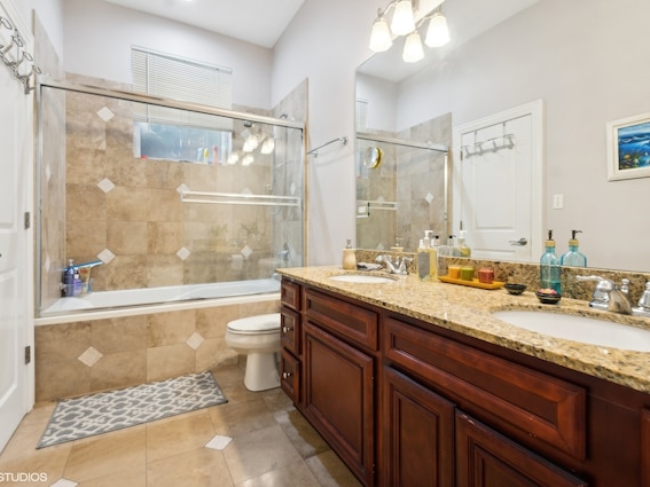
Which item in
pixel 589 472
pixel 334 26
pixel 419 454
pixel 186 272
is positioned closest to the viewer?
pixel 589 472

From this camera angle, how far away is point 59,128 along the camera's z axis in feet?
8.00

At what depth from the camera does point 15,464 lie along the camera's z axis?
1.39m

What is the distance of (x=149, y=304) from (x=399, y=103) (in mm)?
2112

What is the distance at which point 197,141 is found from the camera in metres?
3.13

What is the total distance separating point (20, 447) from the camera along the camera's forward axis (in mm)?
1506

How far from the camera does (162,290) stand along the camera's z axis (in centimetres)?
282

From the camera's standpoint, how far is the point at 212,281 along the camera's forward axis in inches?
118

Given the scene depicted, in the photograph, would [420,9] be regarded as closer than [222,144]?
Yes

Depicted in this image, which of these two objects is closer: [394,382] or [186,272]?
[394,382]

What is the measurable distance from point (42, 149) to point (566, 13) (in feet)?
9.23

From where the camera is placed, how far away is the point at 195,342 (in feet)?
7.66

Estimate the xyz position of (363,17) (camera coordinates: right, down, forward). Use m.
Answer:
(0.25, -1.46, 2.09)

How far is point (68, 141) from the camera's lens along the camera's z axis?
2644mm

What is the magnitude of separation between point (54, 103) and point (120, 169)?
0.66 meters

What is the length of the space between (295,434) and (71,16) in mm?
3607

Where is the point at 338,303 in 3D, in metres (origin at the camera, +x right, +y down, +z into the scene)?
(0.05, 0.25, 1.34)

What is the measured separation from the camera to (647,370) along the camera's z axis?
524 mm

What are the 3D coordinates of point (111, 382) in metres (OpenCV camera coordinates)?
(-1.40, 0.91, 2.08)

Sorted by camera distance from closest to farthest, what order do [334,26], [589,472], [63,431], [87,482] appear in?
1. [589,472]
2. [87,482]
3. [63,431]
4. [334,26]

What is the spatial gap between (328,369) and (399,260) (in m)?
0.77

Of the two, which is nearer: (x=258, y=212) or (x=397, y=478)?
(x=397, y=478)

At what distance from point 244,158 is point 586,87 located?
2801mm
